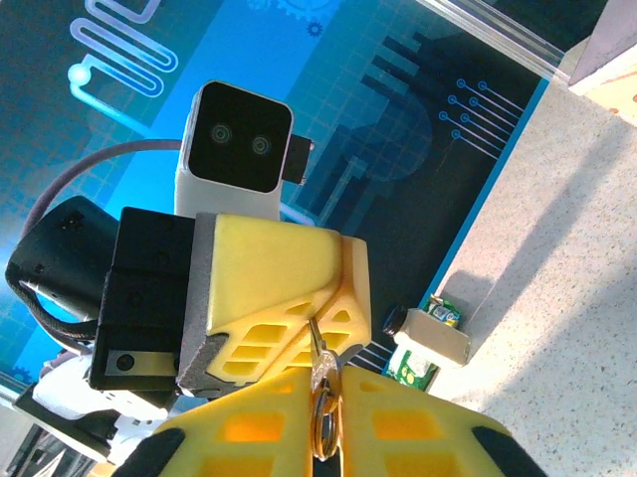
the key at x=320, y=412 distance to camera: 0.079 metres
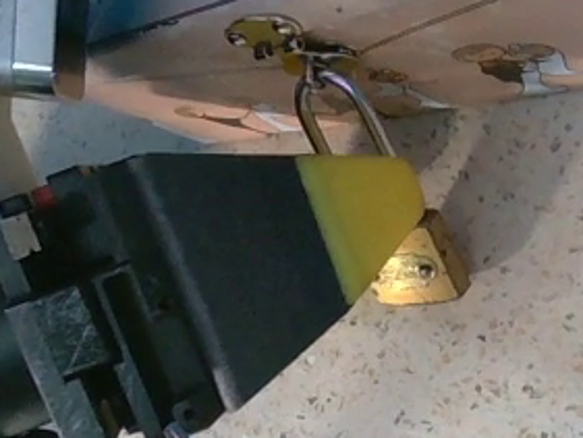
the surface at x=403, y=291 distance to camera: 0.237 metres
